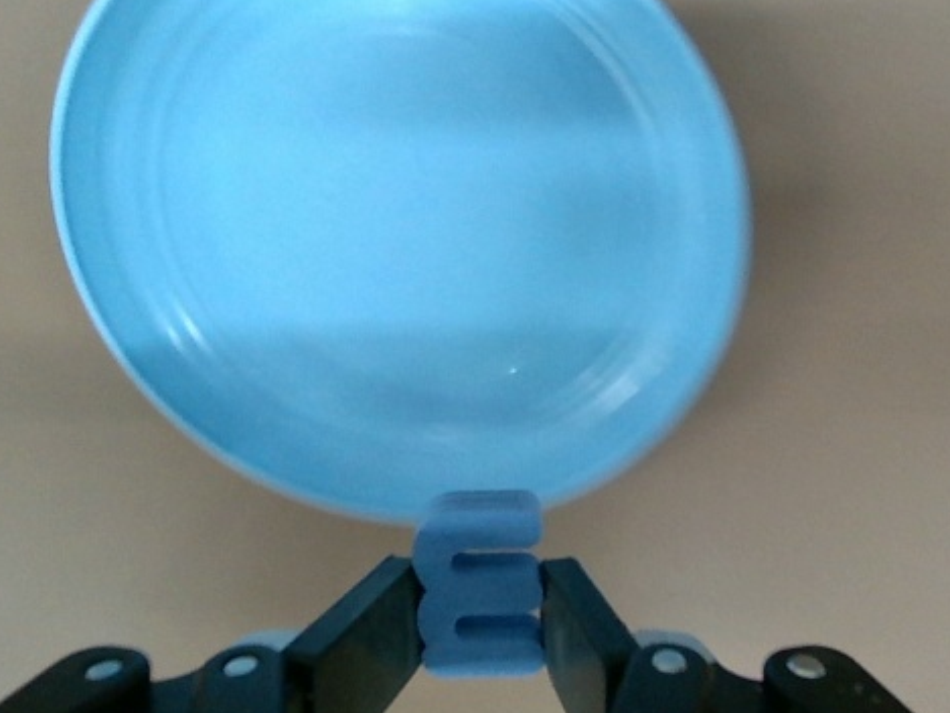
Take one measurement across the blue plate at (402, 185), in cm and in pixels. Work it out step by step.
True span: about 19.4 cm
Opposite edges: (60, 233), (737, 145)
Apparent span = sqrt((737 - 60)^2 + (233 - 145)^2) = 683 px
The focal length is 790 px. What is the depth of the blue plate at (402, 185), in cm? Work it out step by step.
Distance from the camera = focal length * true span / apparent span = 790 * 19.4 / 683 = 22.4 cm
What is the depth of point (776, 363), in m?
0.26
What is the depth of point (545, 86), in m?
0.22
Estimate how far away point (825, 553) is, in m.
0.30
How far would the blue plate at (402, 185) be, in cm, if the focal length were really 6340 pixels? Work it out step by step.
Distance from the camera = focal length * true span / apparent span = 6340 * 19.4 / 683 = 180.1 cm
